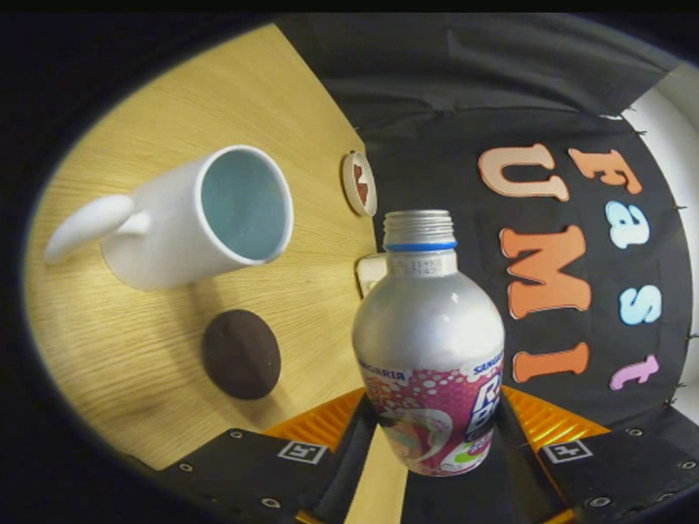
Depth to pixel column 533, row 419, please. [cm]

8.0

What's the as-the-crow-flies distance from pixel column 413, row 245 to pixel column 533, row 419, in cm?

9.9

At what distance from the camera does pixel column 321, row 417 appear, in cm?

10.7

In three-dimensional space, how far apart are pixel column 311, row 462 and pixel column 442, row 439, in cm?

6.8

What's the distance to pixel column 411, row 443 from the camera position, in cm?

10.6

